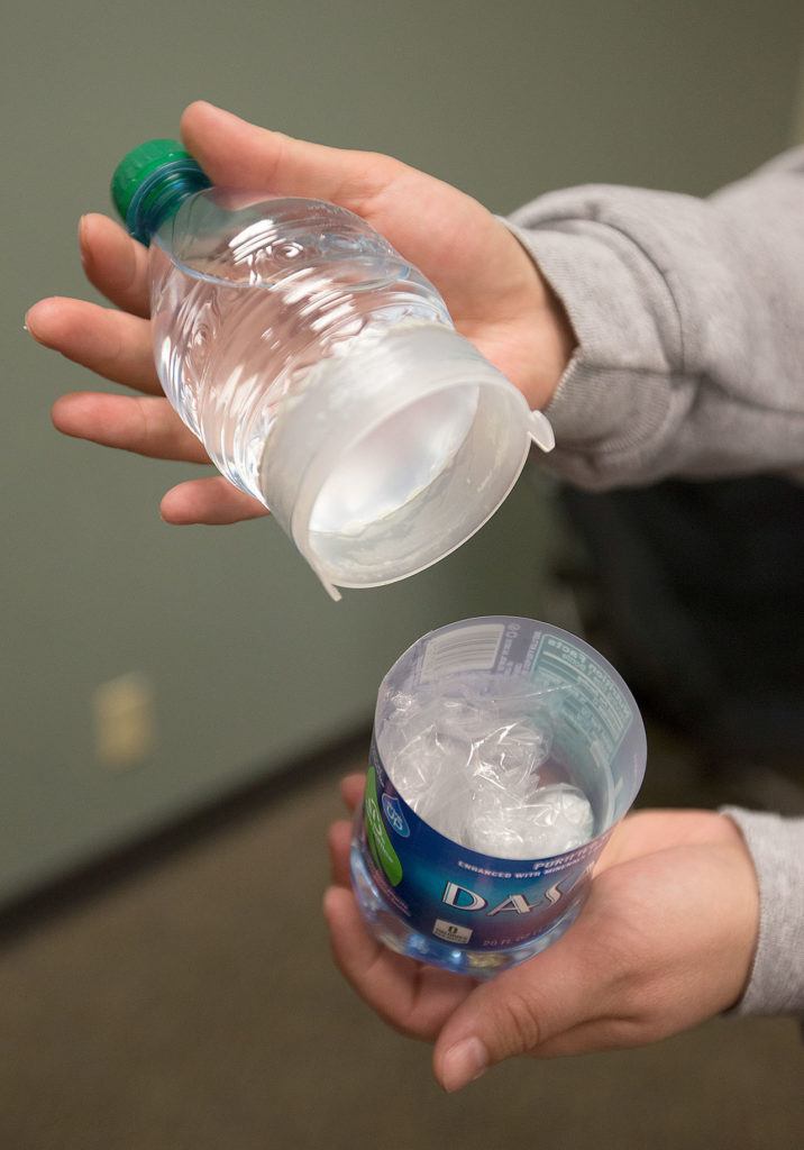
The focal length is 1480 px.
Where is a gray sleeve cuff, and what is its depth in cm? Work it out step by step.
Pixel: (611, 355)
Opposite edges: (593, 222), (629, 482)
Size in pixels = √((629 - 593)² + (482 - 222)²) = 262 px
Physical size ≈ 8.7 cm
Depth = focal length · physical size / size in pixels = 1480 · 8.7 / 262 = 49.1 cm
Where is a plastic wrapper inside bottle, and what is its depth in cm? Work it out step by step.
Pixel: (486, 765)
Opposite edges: (396, 693), (581, 843)
Size in pixels = √((581 - 396)² + (843 - 693)²) = 238 px
Physical size ≈ 6.9 cm
Depth = focal length · physical size / size in pixels = 1480 · 6.9 / 238 = 42.9 cm
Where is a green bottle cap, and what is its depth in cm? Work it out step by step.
Pixel: (153, 184)
Opposite edges: (124, 221), (184, 147)
Size in pixels = √((184 - 124)² + (221 - 147)²) = 95 px
Physical size ≈ 2.7 cm
Depth = focal length · physical size / size in pixels = 1480 · 2.7 / 95 = 42.1 cm
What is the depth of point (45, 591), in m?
0.640
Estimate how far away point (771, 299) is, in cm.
51.8
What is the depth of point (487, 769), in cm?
43.2
